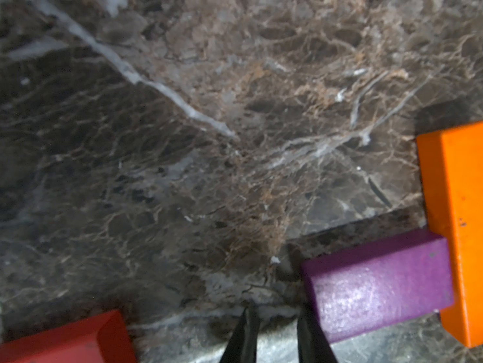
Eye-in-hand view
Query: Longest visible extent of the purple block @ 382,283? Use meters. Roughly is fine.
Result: 0.06
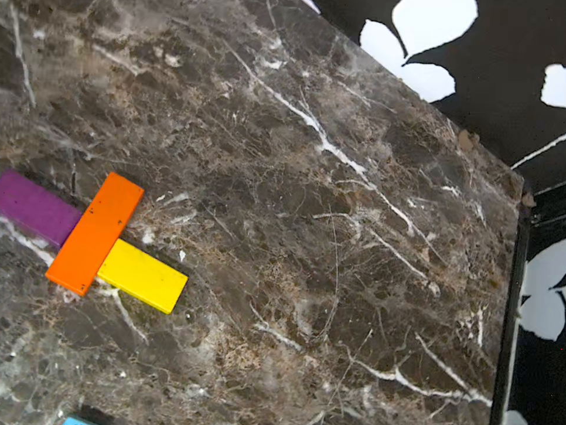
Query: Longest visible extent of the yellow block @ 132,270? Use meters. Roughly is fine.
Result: 0.06
